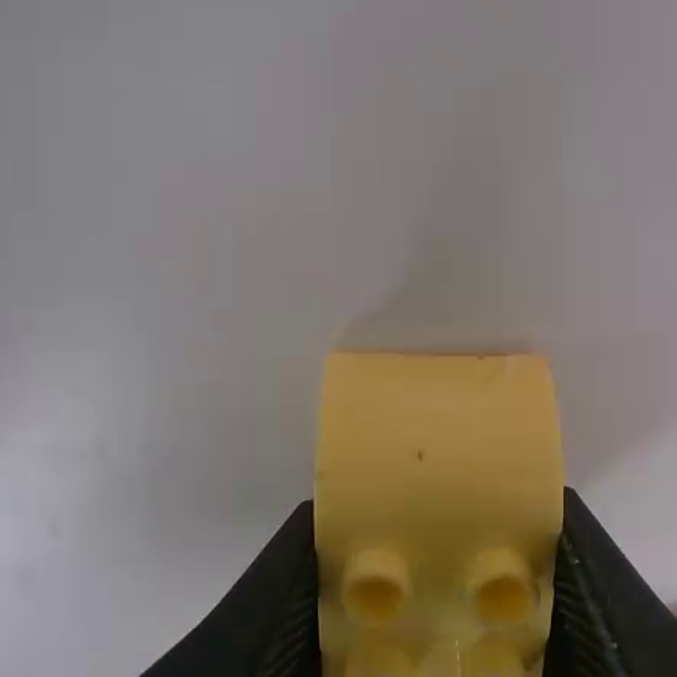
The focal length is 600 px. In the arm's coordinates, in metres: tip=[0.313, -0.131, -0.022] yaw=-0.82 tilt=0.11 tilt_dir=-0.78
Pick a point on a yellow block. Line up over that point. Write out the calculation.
Yellow block: pixel (438, 439)
Going straight down, the gripper lands at: (420, 531)
Offset right in the image ~ 0.002 m
Offset up in the image ~ 0.023 m
Image right, in the arm's axes = (cos(yaw), sin(yaw)) = (cos(-0.82), sin(-0.82)) = (0.682, -0.731)
Image up, in the arm's axes = (-sin(yaw), cos(yaw)) = (0.731, 0.682)
Move = offset right * image right + offset up * image up = 0.002 * (0.682, -0.731) + 0.023 * (0.731, 0.682) = (0.018, 0.014) m
Target = tip + move = (0.313, -0.131) + (0.018, 0.014) = (0.331, -0.117) m
Length of the move = sqrt(0.018**2 + 0.014**2) = 0.023 m
Lined up before the move (within 0.02 m)? 0.023 >= 0.02, so no
